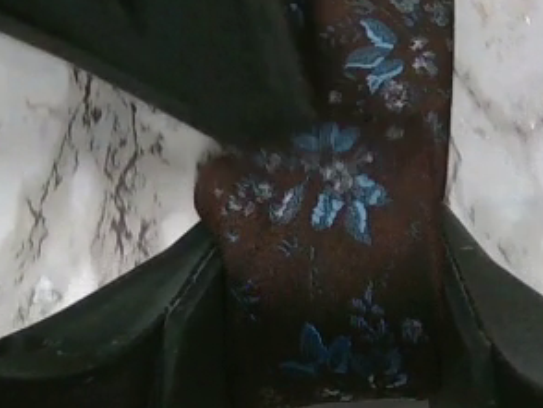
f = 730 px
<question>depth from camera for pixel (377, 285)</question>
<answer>103 mm or so.</answer>
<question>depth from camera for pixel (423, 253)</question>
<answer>102 mm or so.</answer>
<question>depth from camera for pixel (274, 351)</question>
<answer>110 mm or so.</answer>
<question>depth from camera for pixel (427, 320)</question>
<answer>103 mm or so.</answer>
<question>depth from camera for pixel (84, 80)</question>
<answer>171 mm or so.</answer>
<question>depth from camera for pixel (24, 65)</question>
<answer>174 mm or so.</answer>
